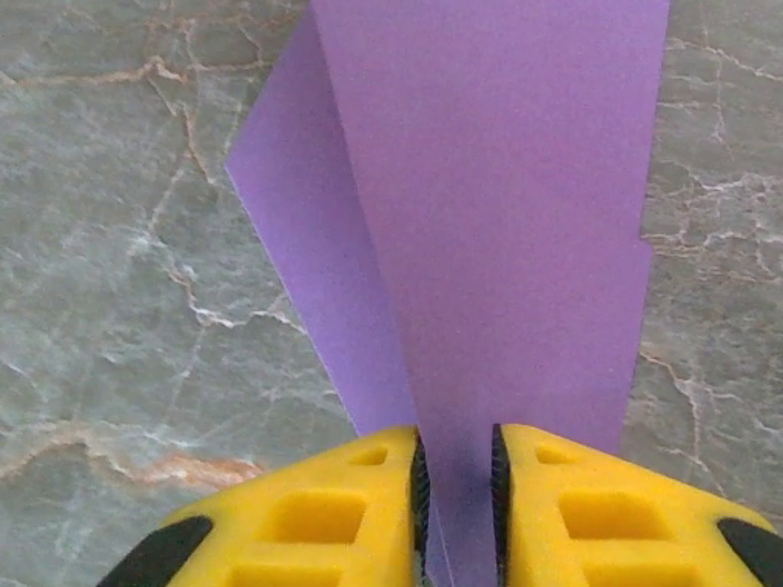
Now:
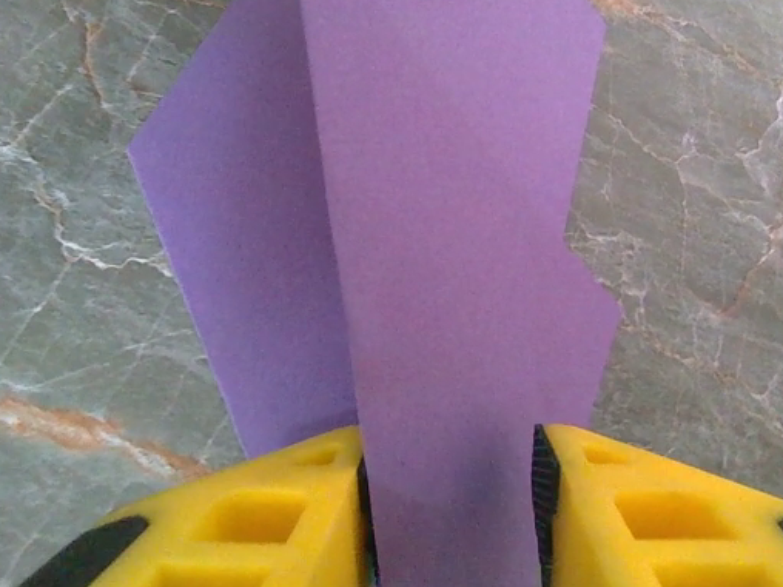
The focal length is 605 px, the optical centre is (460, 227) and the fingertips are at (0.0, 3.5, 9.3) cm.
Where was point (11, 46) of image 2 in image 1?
[133, 151]
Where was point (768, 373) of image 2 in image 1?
out of view
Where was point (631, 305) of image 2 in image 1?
[773, 254]
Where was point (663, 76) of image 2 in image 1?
out of view
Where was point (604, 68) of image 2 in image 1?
out of view
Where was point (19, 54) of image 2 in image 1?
[140, 156]
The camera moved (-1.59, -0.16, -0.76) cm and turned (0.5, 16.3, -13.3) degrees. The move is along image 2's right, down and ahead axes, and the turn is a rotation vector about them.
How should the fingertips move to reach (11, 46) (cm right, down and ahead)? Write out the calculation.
Match in image 1: (133, 151)
Lens distortion: small
With the camera's turn undone = (133, 151) rotated by (-0.5, -16.3, 13.3) degrees = (-100, 27)
Shift in x = -100 - 11 = -111 px
Pixels from centre = -100 - 460 = -560 px
Depth = (focal length * move right - pixels from centre * move ahead) / shift = (605 * (-1.59) - (-560) * (-0.76)) / (-111) = (-961.95 - 425.6) / (-111) = -1387.55 / (-111) = 12.5 cm
Right of the camera = (x - centre x) * depth / focal length = (11 - 460) * 12.5 / 605 = -9.3 cm
Down from the camera = (y - centre y) * depth / focal length = (46 - 227) * 12.5 / 605 = -3.7 cm
Offset = (right, down, depth) - fingertips = (-9.3, -3.7, 12.5) - (0.0, 3.5, 9.3) = (-9.3, -7.2, 3.2) cm
If I closed now, would that point be between the fingertips? no
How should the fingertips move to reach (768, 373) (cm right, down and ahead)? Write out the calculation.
Match in image 1: out of view, so can't triangulate
Estimated depth ~ 14.3 cm
Right of the camera = (x - centre x) * depth / focal length = (768 - 460) * 14.3 / 605 = 7.3 cm
Down from the camera = (y - centre y) * depth / focal length = (373 - 227) * 14.3 / 605 = 3.5 cm
Offset = (right, down, depth) - fingertips = (7.3, 3.5, 14.3) - (0.0, 3.5, 9.3) = (7.3, 0.0, 5.0) cm
If I closed now, would that point be between the fingertips? no
